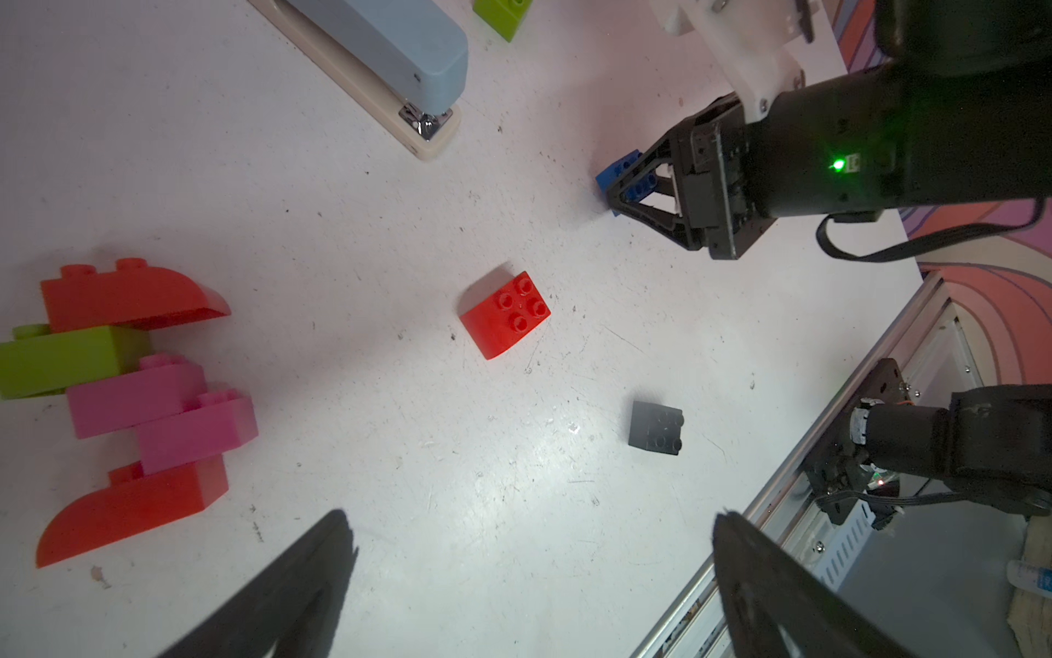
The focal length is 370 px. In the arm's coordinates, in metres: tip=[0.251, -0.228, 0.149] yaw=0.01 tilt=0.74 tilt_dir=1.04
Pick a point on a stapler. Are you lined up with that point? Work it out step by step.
Stapler: pixel (389, 49)
Spot straight below the gripper: (431, 448)
Error right in the picture ≈ -0.037 m
Error up in the picture ≈ 0.181 m
Picture right, in the arm's axes = (cos(yaw), sin(yaw)) = (cos(0.01), sin(0.01)) = (1.000, 0.010)
Picture up, in the arm's axes = (-sin(yaw), cos(yaw)) = (-0.010, 1.000)
Move = error right * picture right + error up * picture up = -0.037 * (1.000, 0.010) + 0.181 * (-0.010, 1.000) = (-0.039, 0.181) m
Goal = tip + move = (0.251, -0.228) + (-0.039, 0.181) = (0.212, -0.047) m
Length of the move = sqrt((-0.039)^2 + 0.181^2) = 0.185 m
Lined up (within 0.02 m)? 0.185 >= 0.02, so no
